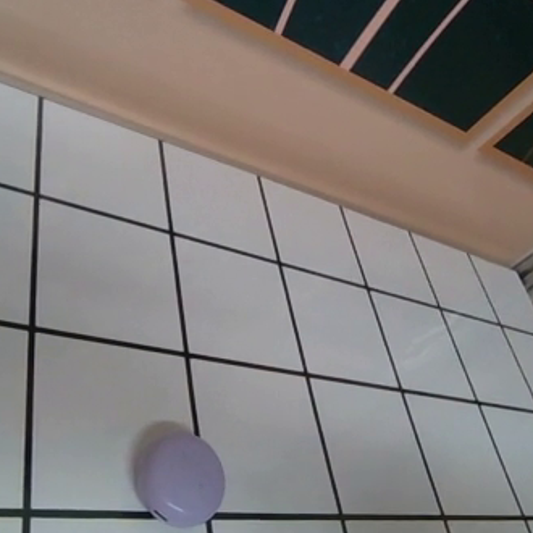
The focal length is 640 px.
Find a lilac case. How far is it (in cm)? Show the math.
Location: (180, 475)
Opposite edges: (159, 439), (201, 523)
Apparent span = sqrt((201 - 159)**2 + (523 - 439)**2) = 94 px
Actual span ~ 4.8 cm
Depth = focal length * actual span / apparent span = 640 * 4.8 / 94 = 32.7 cm
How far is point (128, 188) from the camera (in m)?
0.468
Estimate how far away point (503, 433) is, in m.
0.564
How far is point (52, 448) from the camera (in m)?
0.322
